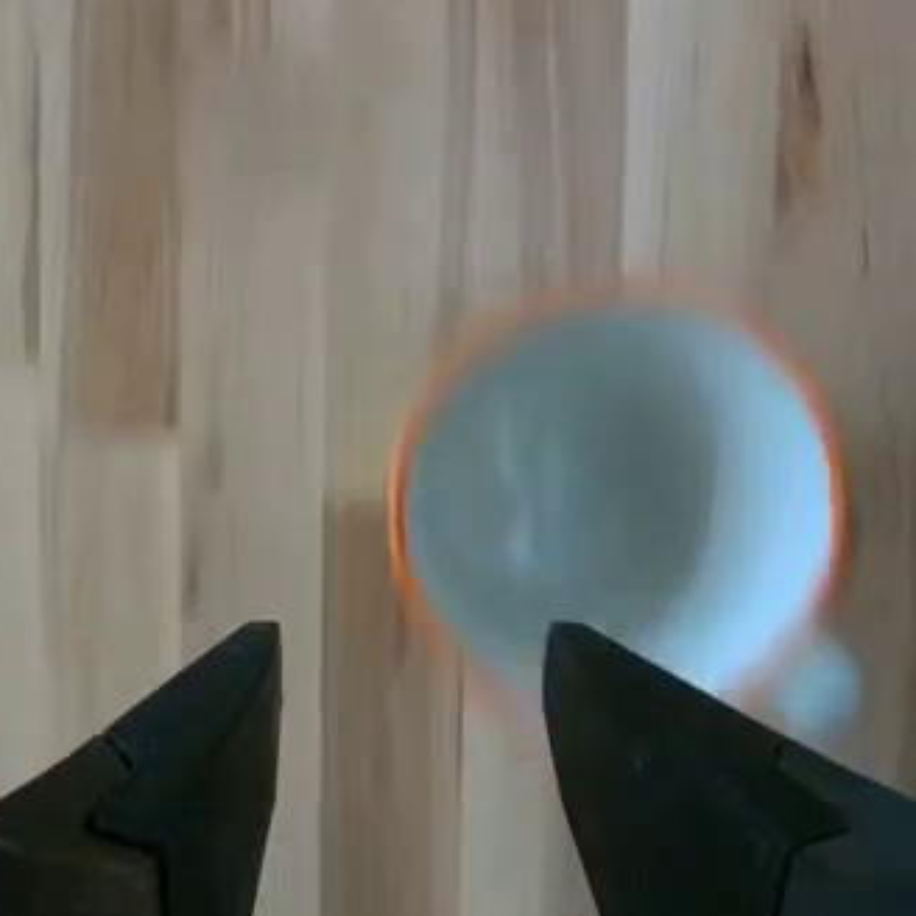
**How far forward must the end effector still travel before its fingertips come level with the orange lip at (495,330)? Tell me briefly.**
About 6.9 inches.

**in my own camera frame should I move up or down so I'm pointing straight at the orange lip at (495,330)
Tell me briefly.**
Go up.

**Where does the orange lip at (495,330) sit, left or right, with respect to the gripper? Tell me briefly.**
Pretty sure it's right.

